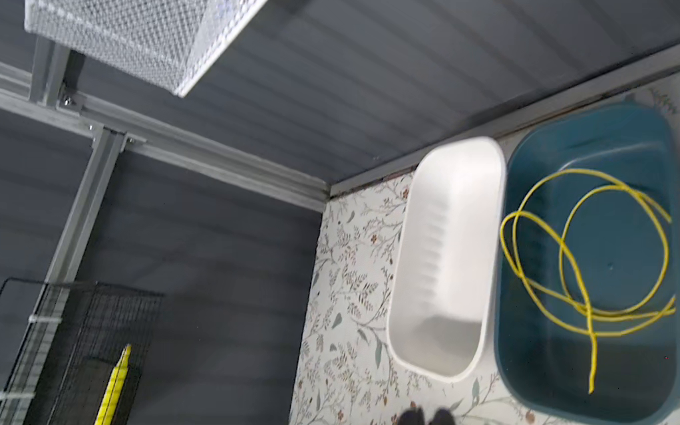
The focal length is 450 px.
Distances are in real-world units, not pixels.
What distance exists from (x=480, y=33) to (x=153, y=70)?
30.2 cm

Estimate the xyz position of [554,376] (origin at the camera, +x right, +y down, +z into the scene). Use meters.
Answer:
(0.201, 0.144, 0.398)

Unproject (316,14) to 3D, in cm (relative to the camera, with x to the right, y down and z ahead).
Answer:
(-2.2, -19.5, 47.1)

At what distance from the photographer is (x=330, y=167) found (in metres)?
0.876

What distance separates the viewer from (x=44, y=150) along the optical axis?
0.757m

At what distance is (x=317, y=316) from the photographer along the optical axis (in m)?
0.827

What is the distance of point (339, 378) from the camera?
71.8cm

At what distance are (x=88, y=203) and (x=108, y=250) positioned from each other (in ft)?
0.241

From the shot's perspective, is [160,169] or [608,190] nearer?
[608,190]

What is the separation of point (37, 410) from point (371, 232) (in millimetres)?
494

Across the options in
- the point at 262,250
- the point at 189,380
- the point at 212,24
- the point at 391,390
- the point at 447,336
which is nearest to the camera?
the point at 212,24

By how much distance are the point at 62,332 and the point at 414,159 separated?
55.0 cm

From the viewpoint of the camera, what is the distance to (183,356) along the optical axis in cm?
81.1

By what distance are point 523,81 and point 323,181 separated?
52.7 centimetres

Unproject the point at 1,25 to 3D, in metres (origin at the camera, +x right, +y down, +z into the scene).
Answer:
(-0.398, -0.216, 0.618)

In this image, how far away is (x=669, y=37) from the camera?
15.06 inches

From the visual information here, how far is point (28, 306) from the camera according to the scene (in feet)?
2.367

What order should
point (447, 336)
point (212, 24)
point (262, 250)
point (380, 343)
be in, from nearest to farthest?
1. point (212, 24)
2. point (447, 336)
3. point (380, 343)
4. point (262, 250)

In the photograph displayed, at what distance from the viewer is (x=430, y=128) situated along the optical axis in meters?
0.657

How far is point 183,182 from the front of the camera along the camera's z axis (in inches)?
33.46

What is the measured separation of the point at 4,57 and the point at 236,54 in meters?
0.347

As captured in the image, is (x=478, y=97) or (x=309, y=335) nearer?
(x=478, y=97)

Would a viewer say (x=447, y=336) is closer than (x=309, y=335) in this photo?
Yes
